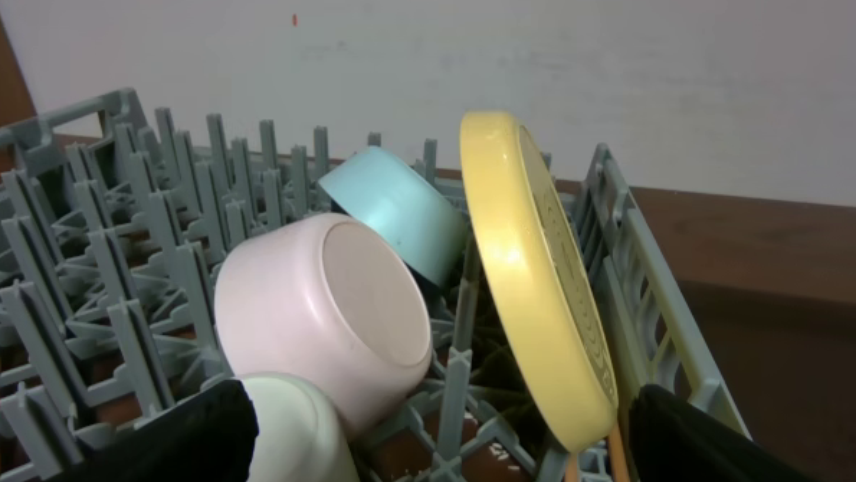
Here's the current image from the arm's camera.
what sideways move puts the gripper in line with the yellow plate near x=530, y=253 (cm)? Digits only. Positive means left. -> -3.4
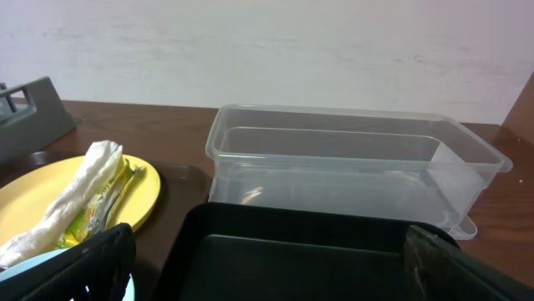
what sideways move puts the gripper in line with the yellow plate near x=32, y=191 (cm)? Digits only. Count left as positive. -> +29.4
